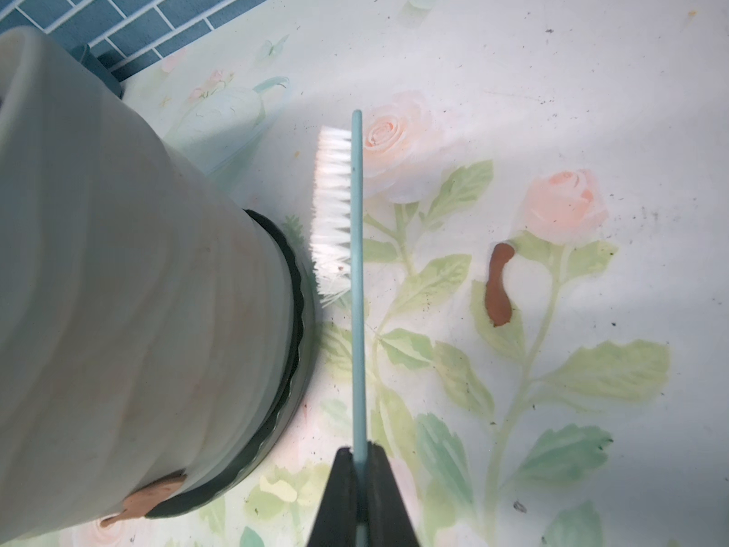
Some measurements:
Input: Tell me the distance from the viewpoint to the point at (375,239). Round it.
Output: approximately 23cm
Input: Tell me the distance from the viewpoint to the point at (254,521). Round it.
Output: approximately 19cm
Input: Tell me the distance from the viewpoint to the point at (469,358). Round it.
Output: approximately 18cm
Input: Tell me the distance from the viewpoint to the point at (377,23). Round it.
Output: approximately 33cm
